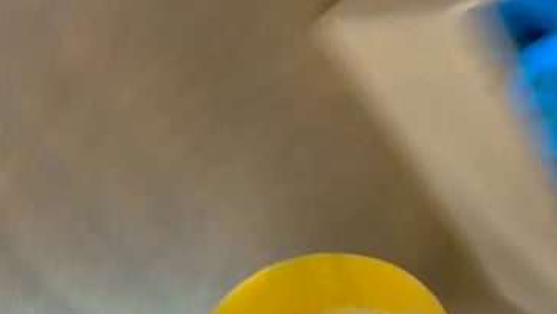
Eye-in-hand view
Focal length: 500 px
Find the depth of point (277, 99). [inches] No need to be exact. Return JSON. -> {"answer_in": 9}
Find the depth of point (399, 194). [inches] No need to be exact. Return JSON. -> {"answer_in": 10}
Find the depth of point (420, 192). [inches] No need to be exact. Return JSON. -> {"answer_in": 10}
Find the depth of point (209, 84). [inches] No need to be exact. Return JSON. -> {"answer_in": 9}
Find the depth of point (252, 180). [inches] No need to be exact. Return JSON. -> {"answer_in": 9}
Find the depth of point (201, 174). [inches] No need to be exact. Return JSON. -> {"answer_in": 9}
